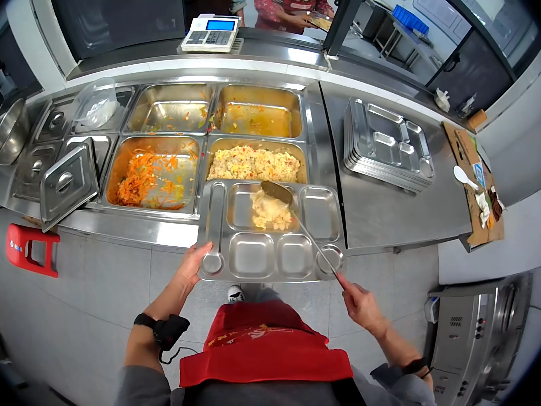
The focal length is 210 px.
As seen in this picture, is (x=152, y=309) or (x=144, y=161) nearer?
(x=152, y=309)

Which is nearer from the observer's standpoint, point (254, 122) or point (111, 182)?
point (111, 182)

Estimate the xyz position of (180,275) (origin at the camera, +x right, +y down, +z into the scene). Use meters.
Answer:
(-0.200, 0.166, 0.418)

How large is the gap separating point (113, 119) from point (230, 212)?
0.624 metres

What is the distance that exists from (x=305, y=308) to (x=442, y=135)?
1.717 metres

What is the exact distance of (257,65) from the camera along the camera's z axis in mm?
738

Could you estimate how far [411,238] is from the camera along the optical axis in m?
0.632

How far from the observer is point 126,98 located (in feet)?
2.149

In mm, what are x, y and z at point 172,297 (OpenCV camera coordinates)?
(-201, 198, 364)

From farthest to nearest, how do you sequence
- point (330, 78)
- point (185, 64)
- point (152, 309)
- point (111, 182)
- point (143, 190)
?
point (330, 78), point (185, 64), point (143, 190), point (111, 182), point (152, 309)

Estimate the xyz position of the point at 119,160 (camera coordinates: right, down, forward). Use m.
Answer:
(-0.538, -0.143, 0.585)

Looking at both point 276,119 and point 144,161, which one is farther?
point 276,119

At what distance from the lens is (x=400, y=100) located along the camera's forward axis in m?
0.878

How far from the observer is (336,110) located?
2.466 feet

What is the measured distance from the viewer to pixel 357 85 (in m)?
0.786

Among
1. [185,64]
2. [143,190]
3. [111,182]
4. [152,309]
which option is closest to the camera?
[152,309]

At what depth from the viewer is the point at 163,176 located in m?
0.657

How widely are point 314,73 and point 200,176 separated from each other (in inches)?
25.82

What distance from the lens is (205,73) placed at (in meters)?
0.718

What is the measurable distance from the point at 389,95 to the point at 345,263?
881 mm

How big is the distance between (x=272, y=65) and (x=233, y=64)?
0.164 m

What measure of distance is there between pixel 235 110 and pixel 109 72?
2.398 ft

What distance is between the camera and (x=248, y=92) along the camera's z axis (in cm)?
75.2
